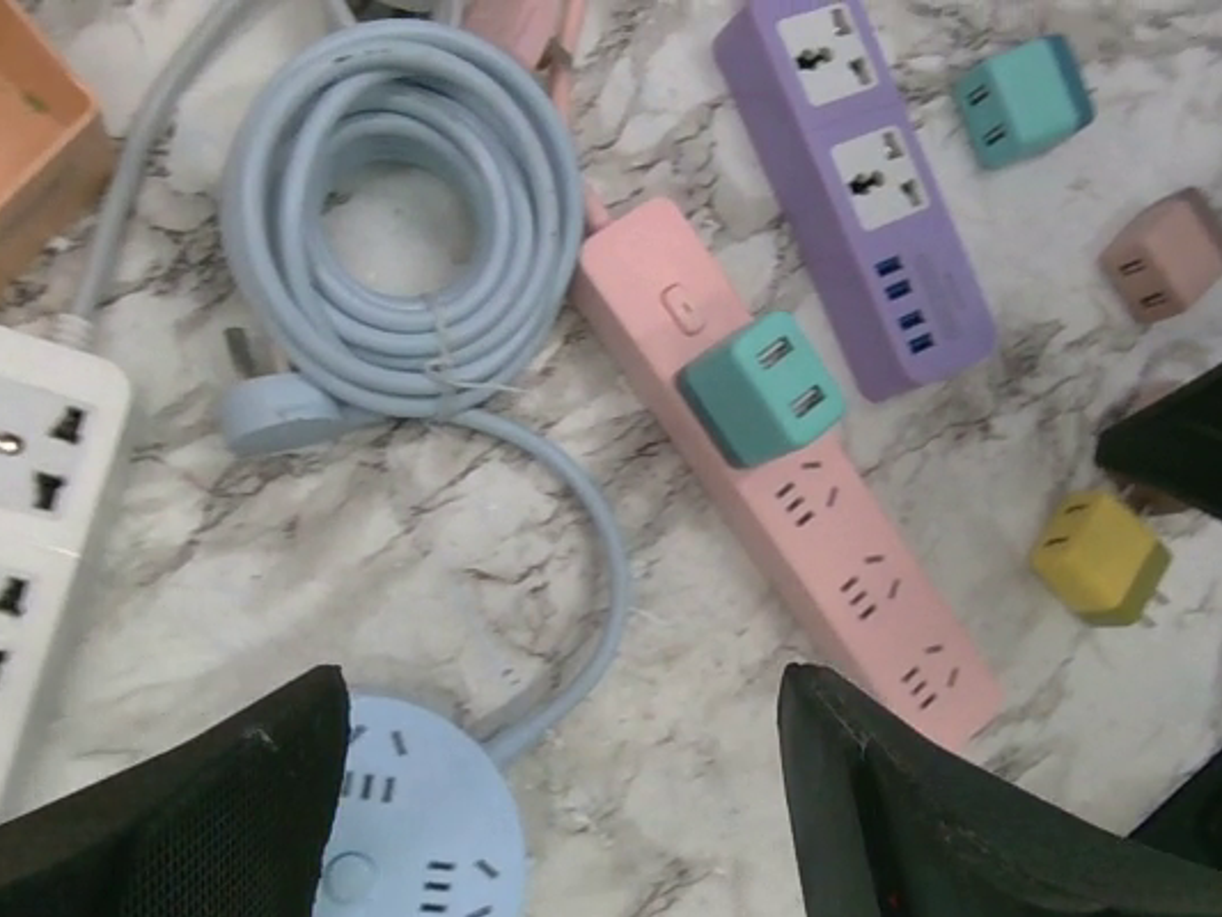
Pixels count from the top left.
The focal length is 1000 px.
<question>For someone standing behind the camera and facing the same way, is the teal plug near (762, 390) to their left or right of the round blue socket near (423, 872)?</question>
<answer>Right.</answer>
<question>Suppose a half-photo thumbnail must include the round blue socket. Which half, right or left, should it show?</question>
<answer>Left.</answer>
